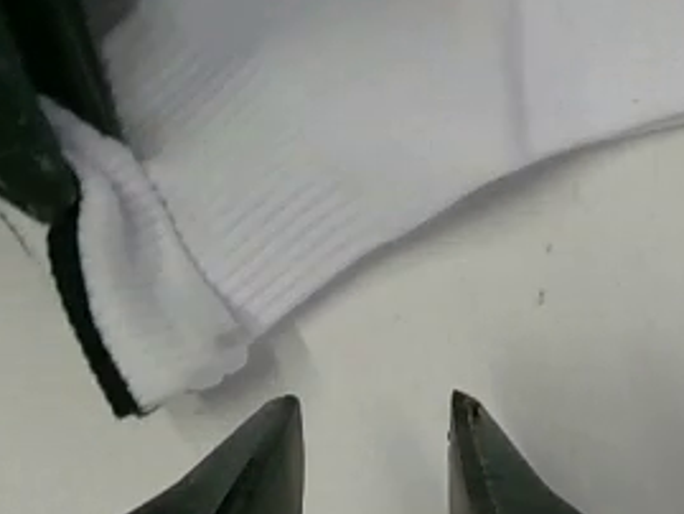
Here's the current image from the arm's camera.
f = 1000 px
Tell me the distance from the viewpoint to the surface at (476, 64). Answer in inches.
7.7 inches
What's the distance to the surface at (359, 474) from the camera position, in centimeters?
21.8 centimeters
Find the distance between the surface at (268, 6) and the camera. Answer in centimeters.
20.6 centimeters
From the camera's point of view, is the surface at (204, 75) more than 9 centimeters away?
Yes
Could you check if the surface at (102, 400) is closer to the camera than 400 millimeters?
Yes
